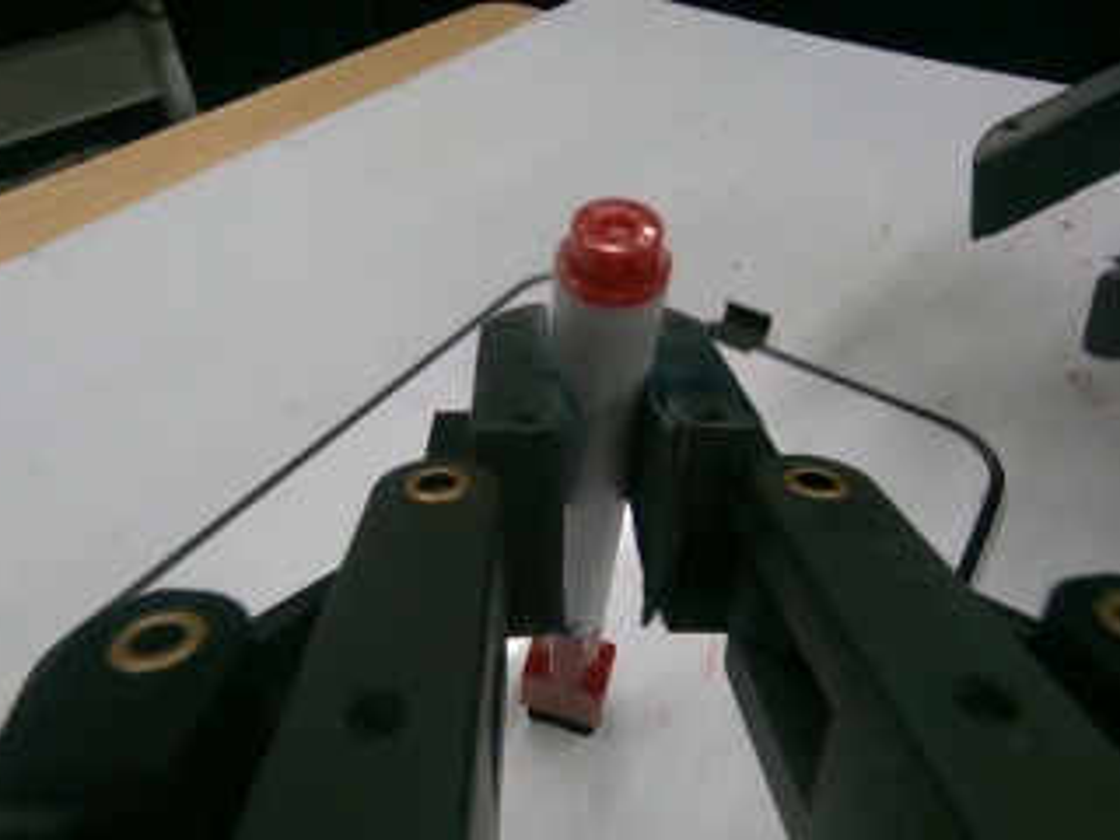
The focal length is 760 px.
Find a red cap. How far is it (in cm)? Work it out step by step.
Pixel: (610, 253)
Edges: (558, 253), (666, 253)
Span in pixels = 666 - 558 = 108 px
Real span ≈ 1.2 cm
Depth = focal length * real span / span in pixels = 760 * 1.2 / 108 = 8.4 cm
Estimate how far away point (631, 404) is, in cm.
9.4
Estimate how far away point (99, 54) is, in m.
1.39
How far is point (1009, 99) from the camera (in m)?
0.38
